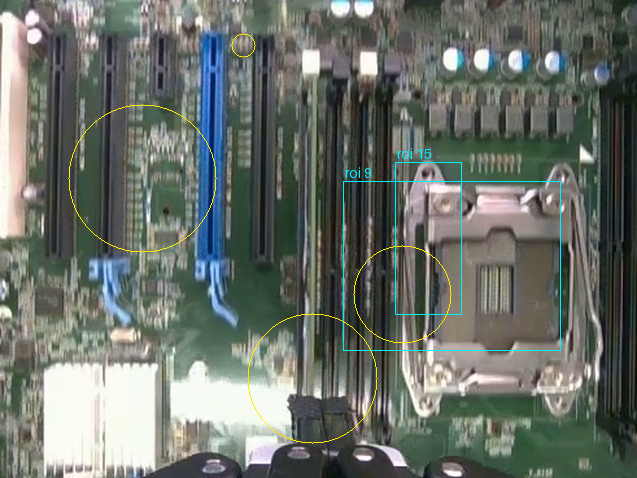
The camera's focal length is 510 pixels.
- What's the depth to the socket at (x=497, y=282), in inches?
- 8.4 in.
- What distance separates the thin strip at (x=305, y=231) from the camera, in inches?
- 8.2 in.
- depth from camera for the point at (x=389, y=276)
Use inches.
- 8.3 in.
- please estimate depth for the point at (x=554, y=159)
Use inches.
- 8.5 in.
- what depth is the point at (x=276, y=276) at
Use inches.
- 8.3 in.
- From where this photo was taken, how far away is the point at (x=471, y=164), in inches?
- 8.4 in.
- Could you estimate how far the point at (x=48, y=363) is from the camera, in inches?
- 8.1 in.
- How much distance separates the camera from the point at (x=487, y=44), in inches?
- 8.4 in.
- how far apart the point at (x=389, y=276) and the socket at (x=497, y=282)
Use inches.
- 1.7 in.
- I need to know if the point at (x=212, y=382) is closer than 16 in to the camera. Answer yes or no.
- Yes.
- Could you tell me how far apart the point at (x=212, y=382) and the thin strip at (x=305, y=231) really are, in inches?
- 2.9 in.
